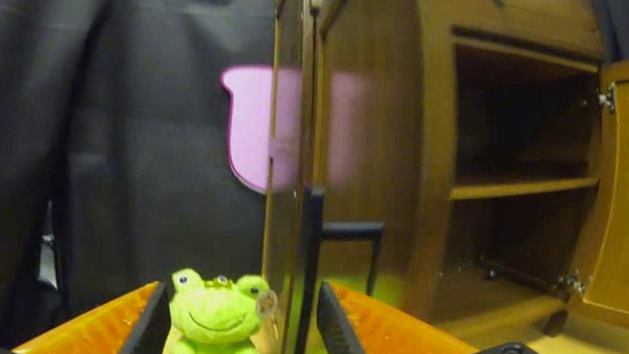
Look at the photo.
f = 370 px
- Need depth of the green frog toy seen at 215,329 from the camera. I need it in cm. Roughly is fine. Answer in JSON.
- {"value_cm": 40}
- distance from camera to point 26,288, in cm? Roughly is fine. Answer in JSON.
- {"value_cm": 40}
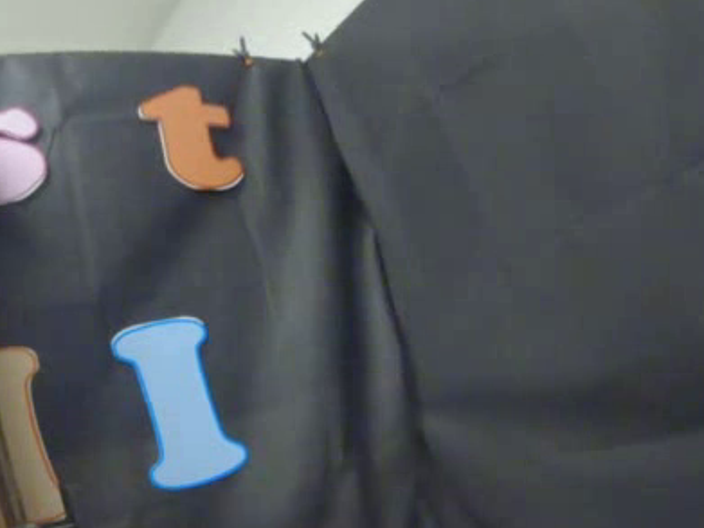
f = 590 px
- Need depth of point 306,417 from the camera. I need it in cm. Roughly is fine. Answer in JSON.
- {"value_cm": 96}
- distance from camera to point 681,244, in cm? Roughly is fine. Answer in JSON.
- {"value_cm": 69}
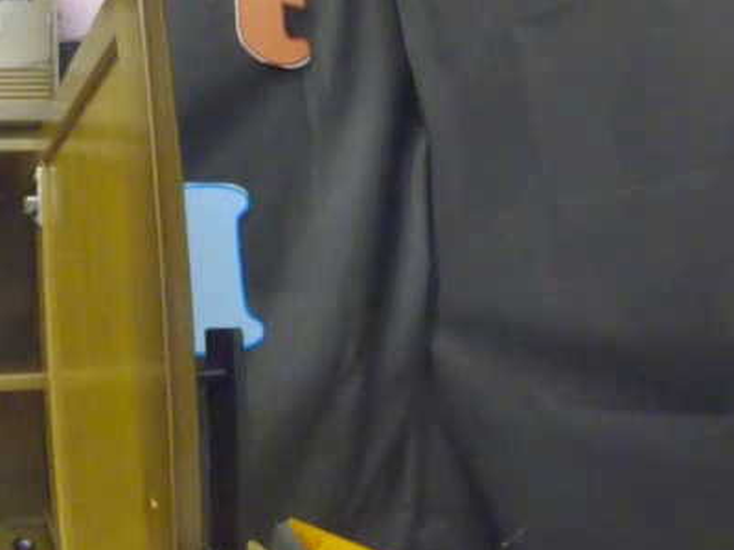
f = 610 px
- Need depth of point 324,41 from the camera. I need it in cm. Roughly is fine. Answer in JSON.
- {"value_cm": 117}
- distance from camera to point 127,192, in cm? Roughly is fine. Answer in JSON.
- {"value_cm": 23}
